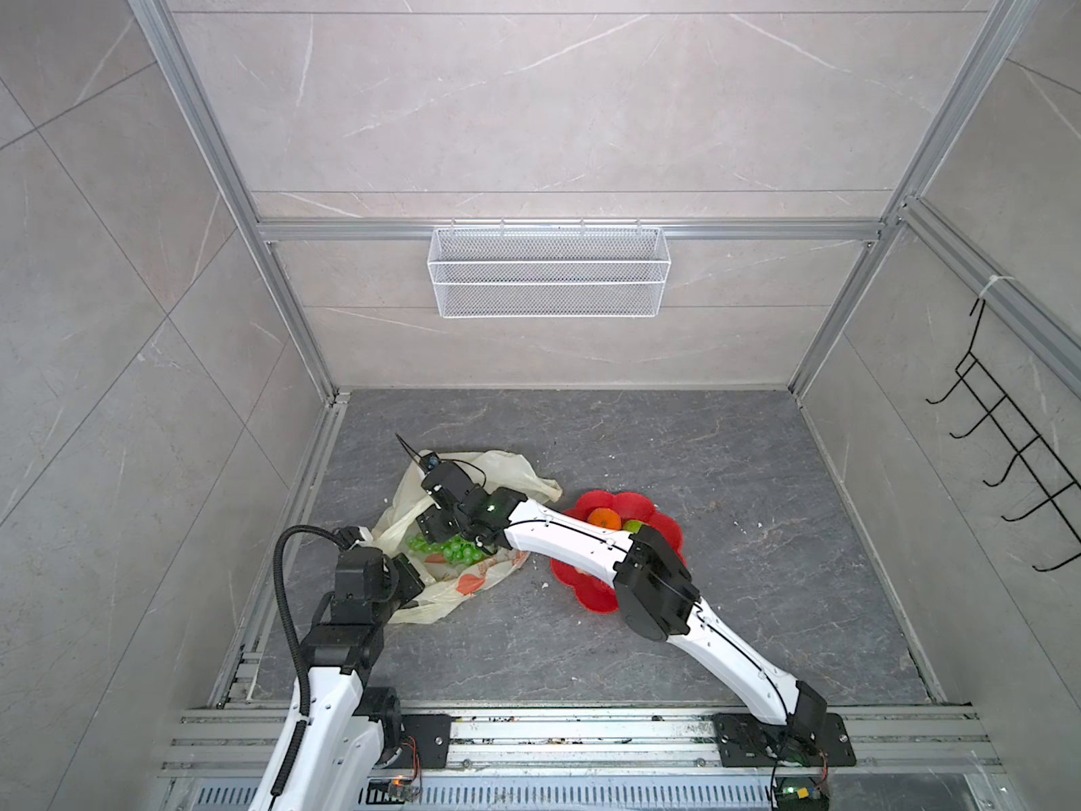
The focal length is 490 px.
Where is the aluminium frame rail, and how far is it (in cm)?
(336, 400), 123.9 cm
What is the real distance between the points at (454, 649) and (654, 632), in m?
0.38
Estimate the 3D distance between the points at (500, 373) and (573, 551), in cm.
67.9
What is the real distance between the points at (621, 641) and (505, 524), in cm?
33.8
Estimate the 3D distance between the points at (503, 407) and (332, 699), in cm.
76.9
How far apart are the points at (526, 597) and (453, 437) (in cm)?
41.5
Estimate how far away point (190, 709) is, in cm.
78.5
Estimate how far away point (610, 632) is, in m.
0.86
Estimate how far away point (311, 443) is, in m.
1.19
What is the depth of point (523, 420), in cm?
117.0
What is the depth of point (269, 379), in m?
1.01
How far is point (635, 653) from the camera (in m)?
0.84
